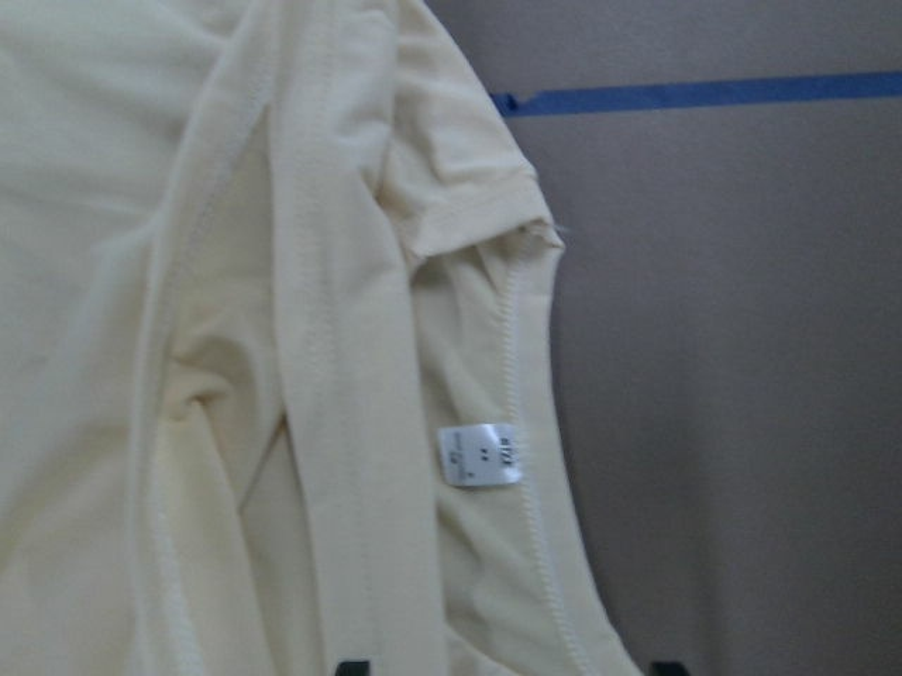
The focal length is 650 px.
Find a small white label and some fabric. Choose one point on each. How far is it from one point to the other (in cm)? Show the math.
Small white label: pixel (481, 457), depth: about 22.1 cm
Fabric: pixel (279, 242), depth: about 23.4 cm
Difference in the image plane: about 10.3 cm
Depth difference = 23.4 - 22.1 = 1.3 cm
Straight-line distance = sqrt(difference in the image plane^2 + depth difference^2) = sqrt(10.3^2 + 1.3^2) = 10.4 cm
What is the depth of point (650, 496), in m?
0.22
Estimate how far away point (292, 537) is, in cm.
21.9
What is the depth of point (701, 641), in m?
0.21
